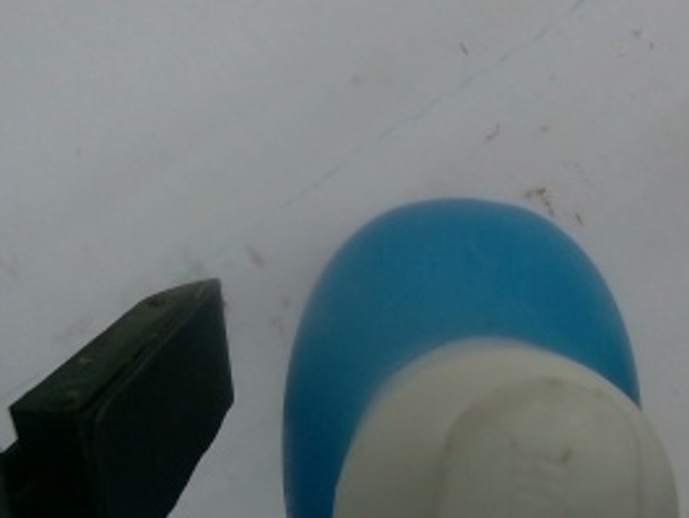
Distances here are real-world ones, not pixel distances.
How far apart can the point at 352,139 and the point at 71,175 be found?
0.388 feet

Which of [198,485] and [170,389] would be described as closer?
[170,389]

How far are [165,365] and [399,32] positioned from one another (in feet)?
0.661

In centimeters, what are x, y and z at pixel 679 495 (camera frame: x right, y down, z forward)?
(14.7, 10.4, 22.9)

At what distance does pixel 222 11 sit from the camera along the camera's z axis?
248mm

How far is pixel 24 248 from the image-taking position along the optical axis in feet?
0.825

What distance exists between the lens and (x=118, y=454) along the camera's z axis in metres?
0.070

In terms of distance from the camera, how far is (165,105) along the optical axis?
0.249 m

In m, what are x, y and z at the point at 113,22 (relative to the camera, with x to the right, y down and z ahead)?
(-0.096, -0.100, 0.251)

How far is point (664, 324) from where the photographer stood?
9.10 inches

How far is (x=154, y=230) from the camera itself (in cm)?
24.7

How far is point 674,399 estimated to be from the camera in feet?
0.754

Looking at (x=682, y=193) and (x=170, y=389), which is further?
(x=682, y=193)

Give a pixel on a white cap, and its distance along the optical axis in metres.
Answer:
[510,475], 0.042 metres

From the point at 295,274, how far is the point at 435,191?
0.069 m

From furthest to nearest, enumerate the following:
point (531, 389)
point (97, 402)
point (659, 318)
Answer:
point (659, 318), point (97, 402), point (531, 389)

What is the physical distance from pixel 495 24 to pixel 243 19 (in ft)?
0.354

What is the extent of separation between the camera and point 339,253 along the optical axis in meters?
0.229
